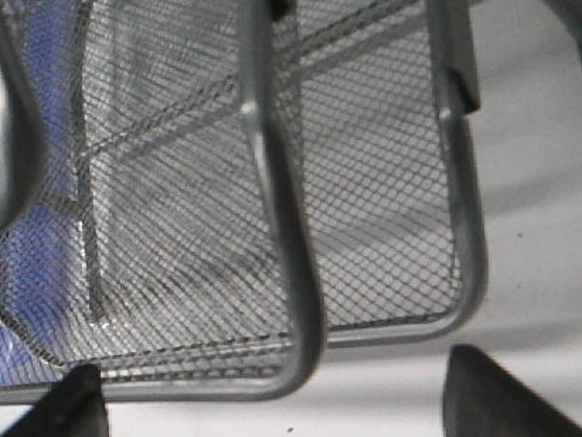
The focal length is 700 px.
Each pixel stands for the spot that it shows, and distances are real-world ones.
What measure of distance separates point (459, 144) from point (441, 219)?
8.4 centimetres

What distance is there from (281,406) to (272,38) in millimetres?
195

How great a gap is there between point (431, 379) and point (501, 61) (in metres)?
0.107

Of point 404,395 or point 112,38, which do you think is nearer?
point 404,395

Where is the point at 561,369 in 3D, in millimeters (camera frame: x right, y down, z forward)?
(77, 43, 204)

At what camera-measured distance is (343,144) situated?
0.265 metres

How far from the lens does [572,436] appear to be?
8.5 centimetres

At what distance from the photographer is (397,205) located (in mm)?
250

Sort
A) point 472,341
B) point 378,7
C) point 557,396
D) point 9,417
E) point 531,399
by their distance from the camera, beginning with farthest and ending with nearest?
point 9,417, point 378,7, point 472,341, point 557,396, point 531,399

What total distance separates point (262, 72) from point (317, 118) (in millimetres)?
167

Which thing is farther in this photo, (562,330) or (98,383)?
(562,330)

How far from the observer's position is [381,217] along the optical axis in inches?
10.04

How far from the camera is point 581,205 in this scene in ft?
0.677

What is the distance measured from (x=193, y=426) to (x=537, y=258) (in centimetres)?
17.7

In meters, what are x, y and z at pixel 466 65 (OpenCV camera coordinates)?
(0.039, -0.034, 0.156)

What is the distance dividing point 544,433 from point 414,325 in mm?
102

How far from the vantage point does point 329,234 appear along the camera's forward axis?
27.1 cm

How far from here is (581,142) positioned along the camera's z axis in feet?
0.686

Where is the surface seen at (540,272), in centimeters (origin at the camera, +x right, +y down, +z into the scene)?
(7.4, 1.6, 21.2)

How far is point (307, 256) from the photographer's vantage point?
4.65 inches

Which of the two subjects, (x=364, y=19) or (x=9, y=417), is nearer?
(x=364, y=19)

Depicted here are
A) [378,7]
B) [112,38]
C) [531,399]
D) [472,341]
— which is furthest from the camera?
[112,38]

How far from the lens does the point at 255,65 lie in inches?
4.35
